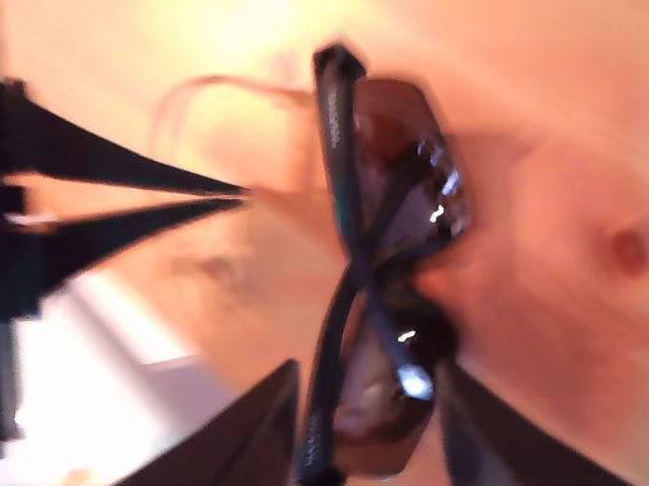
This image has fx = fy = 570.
Roughly how much farther back than pixel (321, 97) is pixel (134, 319)? Reply in plain English.

Subtracting the depth of pixel (321, 97) from that of pixel (134, 319) gives 11.5cm.

Roughly how much farther back than pixel (300, 446) is pixel (198, 411)? Reply in plain English.

Subtracting the depth of pixel (300, 446) from that of pixel (198, 411) gives 9.5cm.

Roughly how much farther back than the sunglasses at (376, 317) is pixel (187, 305)? Reply in plain English.

Subtracting the depth of the sunglasses at (376, 317) from that of pixel (187, 305) gives 9.9cm.

Roughly how much farther back than pixel (3, 344) is pixel (73, 353)? Reply in plain English.

Subtracting the depth of pixel (3, 344) from that of pixel (73, 353) gives 11.2cm.

what is distance between pixel (187, 305) and the sunglasses at (376, 317)
Reply in plain English.

The actual distance between pixel (187, 305) and the sunglasses at (376, 317) is close to 12.9cm.

